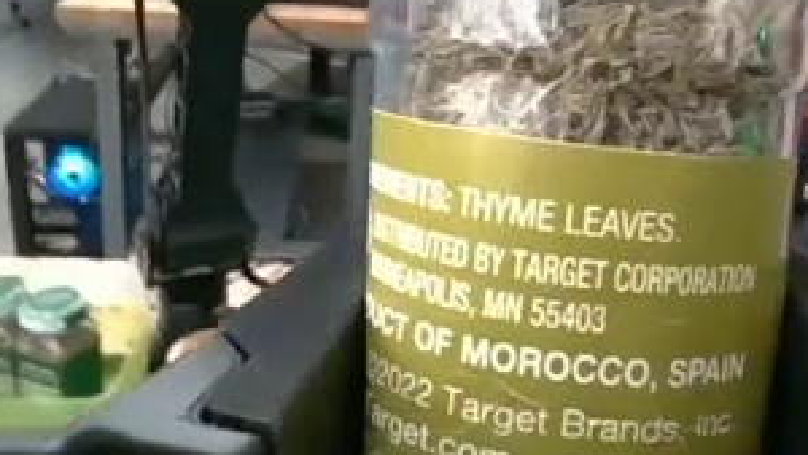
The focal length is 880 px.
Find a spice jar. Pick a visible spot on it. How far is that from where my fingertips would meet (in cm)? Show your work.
Where the fingertips would meet: at (544, 264), depth ~ 11.0 cm
Spice jar: at (57, 329), depth ~ 60.9 cm
Forward = object depth - fingertip depth = 60.9 - 11.0 = 49.9 cm
Right of the fingertips ~ -29.5 cm
Down from the fingertips ~ 13.4 cm
Straight-line distance = sqrt(forward**2 + right**2 + down**2) = sqrt(49.9**2 + (-29.5)**2 + 13.4**2) = 59.5 cm
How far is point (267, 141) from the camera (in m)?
3.12
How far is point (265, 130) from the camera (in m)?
3.20
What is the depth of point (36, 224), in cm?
233.5
